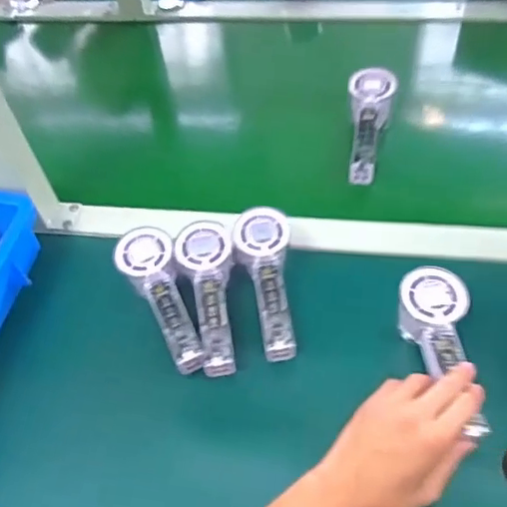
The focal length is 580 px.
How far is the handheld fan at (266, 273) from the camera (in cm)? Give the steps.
Edge pixels: (262, 206), (271, 362)
True size ≈ 15.3 cm
Size in pixels = sqrt((271 - 262)^2 + (362 - 206)^2) = 156 px
Distance = focal length * true size / size in pixels = 580 * 15.3 / 156 = 56.9 cm
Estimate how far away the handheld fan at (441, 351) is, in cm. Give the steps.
Edge pixels: (439, 266), (464, 434)
True size ≈ 14.9 cm
Size in pixels = sqrt((464 - 439)^2 + (434 - 266)^2) = 170 px
Distance = focal length * true size / size in pixels = 580 * 14.9 / 170 = 50.8 cm
